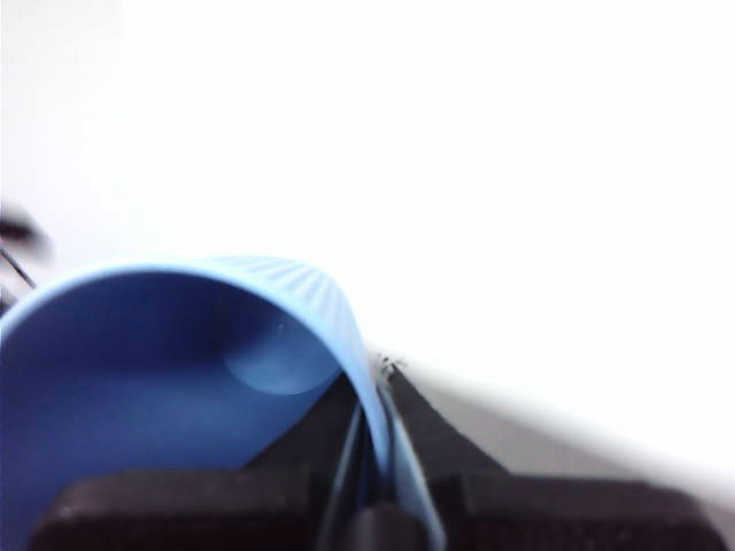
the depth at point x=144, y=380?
155 millimeters.
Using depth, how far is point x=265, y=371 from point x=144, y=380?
57 millimeters.
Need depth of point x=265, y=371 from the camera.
205 millimeters.
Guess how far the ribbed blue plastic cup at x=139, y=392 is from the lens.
152 millimeters.
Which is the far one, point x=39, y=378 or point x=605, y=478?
Point x=605, y=478.
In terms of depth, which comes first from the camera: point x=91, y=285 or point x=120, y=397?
Point x=91, y=285.
